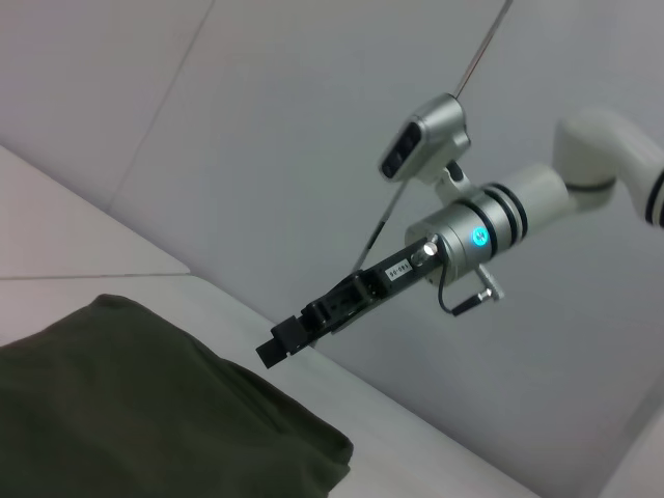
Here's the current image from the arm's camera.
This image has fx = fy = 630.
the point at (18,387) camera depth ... 15.9 inches.
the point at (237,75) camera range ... 36.2 inches.
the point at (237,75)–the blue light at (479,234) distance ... 21.2 inches.
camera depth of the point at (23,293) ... 21.8 inches.
